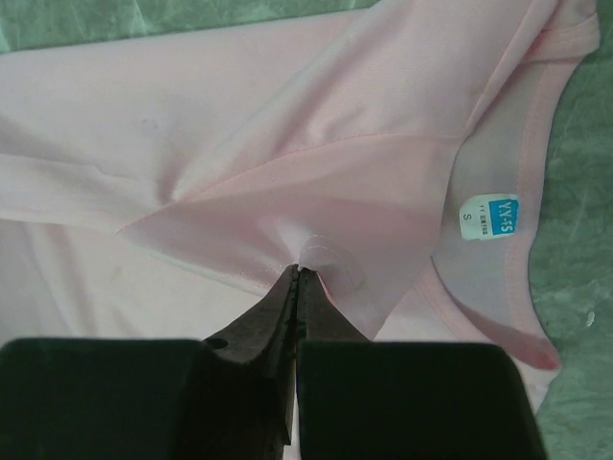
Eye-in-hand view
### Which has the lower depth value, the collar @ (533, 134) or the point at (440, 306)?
the collar @ (533, 134)

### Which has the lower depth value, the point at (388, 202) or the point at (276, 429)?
the point at (276, 429)

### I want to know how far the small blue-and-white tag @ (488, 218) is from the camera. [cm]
around 20 centimeters

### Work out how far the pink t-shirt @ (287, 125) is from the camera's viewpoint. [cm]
around 21 centimeters

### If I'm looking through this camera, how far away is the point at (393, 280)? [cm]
around 21 centimeters

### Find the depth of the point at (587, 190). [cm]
around 19 centimeters

